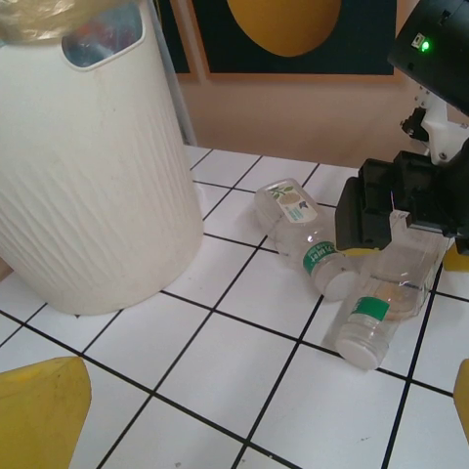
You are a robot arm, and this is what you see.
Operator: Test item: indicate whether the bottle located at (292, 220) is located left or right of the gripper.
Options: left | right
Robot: right
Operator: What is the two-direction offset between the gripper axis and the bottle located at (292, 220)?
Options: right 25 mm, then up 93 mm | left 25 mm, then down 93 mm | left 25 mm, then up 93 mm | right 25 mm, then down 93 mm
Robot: right 25 mm, then down 93 mm
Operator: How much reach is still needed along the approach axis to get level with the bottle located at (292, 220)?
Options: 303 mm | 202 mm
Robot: 303 mm
